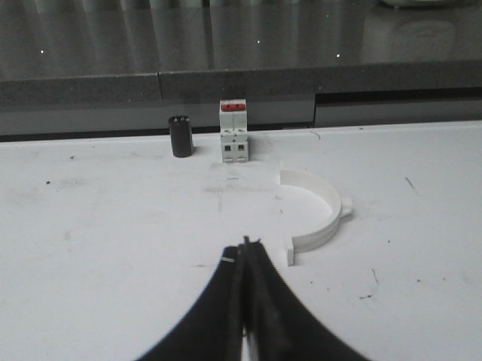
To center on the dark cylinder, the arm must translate left.
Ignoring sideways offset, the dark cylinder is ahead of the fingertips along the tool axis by 37.8 cm.
